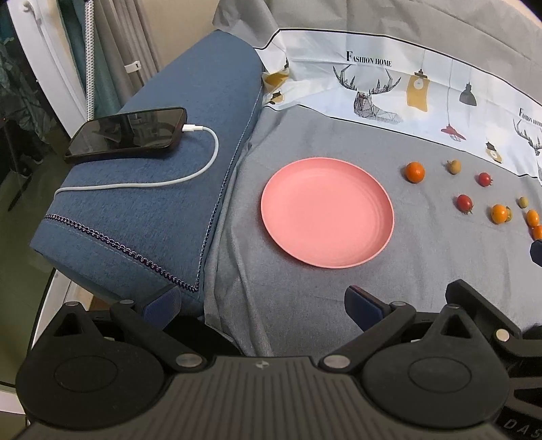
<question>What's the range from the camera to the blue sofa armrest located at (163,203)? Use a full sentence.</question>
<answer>The scene depth at the blue sofa armrest located at (163,203) is 242 mm.</answer>
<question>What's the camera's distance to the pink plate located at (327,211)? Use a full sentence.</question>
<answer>The distance from the camera to the pink plate located at (327,211) is 376 mm.</answer>
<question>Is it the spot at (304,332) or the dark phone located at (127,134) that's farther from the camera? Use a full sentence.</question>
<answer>Between the spot at (304,332) and the dark phone located at (127,134), the object deeper in the scene is the spot at (304,332).</answer>
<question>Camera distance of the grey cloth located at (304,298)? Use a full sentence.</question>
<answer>The grey cloth located at (304,298) has a depth from the camera of 312 mm.</answer>
